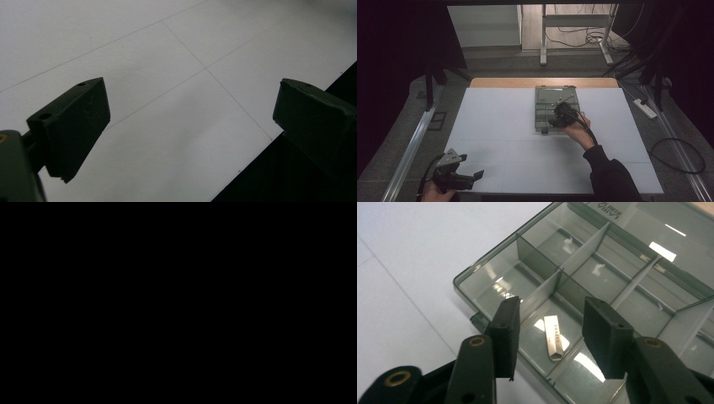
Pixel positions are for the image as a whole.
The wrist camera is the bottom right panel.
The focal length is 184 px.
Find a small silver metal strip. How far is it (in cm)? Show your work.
Position in the image: (553, 338)
Opposite edges: (550, 316), (557, 360)
Span in pixels = sqrt((557 - 550)**2 + (360 - 316)**2) = 45 px
True span ~ 3.7 cm
Depth = focal length * true span / span in pixels = 184 * 3.7 / 45 = 15.1 cm
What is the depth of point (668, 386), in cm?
4.9
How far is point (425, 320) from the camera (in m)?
0.165
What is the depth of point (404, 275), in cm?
18.0
